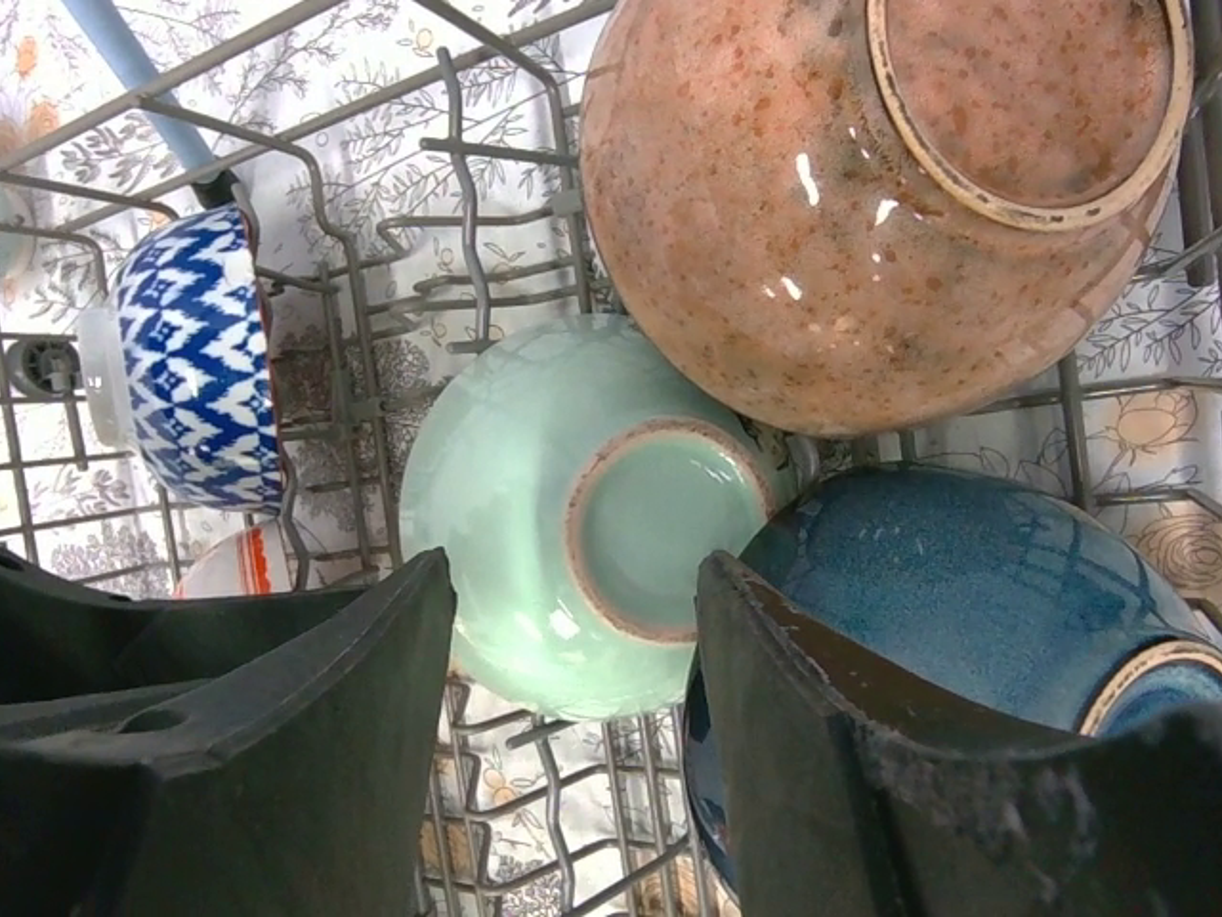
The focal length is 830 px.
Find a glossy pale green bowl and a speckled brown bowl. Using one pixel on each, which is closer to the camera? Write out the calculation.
Glossy pale green bowl: at (589, 476), depth ≈ 18.6 cm
Speckled brown bowl: at (875, 167), depth ≈ 13.7 cm
Depths: 13.7 < 18.6
Closer: speckled brown bowl
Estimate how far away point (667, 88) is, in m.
0.153
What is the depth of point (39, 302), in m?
0.451
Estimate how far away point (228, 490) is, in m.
0.281
